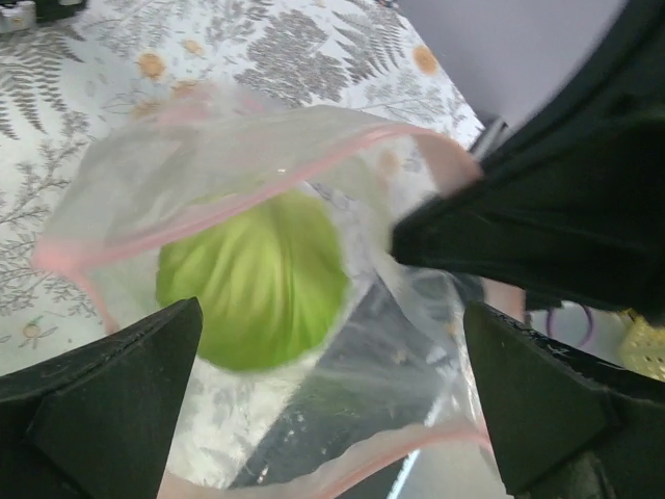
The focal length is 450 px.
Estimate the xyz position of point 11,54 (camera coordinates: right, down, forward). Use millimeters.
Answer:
(-229, -139, 318)

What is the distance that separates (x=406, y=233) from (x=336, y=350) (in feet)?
0.900

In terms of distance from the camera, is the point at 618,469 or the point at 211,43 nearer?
the point at 618,469

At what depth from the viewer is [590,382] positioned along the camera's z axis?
80 millimetres

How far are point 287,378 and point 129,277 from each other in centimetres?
15.2

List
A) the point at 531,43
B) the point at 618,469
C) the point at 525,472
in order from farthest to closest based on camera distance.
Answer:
the point at 531,43 → the point at 525,472 → the point at 618,469

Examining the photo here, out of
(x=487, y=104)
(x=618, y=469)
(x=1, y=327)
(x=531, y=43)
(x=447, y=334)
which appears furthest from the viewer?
(x=487, y=104)

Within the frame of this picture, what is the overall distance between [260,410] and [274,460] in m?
0.042

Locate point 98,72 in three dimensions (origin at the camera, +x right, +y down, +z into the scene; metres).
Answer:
(-0.183, -0.138, 0.349)

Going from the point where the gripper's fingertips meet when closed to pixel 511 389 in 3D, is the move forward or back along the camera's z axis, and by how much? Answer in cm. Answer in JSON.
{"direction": "back", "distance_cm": 4.1}

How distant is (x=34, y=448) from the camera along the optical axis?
69 millimetres

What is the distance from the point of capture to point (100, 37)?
1.168ft

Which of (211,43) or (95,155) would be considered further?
(211,43)

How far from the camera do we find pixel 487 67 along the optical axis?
610 millimetres

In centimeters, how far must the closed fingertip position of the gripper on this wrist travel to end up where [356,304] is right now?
28.5

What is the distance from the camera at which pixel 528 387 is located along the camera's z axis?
9.9cm

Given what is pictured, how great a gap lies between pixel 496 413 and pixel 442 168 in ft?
0.250

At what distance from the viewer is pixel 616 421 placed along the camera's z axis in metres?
0.067

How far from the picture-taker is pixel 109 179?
319 millimetres

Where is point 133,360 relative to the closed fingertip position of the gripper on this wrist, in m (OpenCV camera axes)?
(-0.044, 0.005, -0.049)

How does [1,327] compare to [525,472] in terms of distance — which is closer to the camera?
[525,472]

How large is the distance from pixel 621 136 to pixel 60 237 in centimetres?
31.7

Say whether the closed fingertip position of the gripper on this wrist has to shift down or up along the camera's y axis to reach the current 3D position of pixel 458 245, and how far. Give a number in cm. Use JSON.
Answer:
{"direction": "up", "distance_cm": 2.2}

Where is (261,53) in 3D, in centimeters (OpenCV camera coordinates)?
(-7.0, -19.2, 43.9)

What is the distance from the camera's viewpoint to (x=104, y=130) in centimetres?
34.3

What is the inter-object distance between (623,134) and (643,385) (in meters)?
0.071

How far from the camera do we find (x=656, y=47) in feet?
0.377
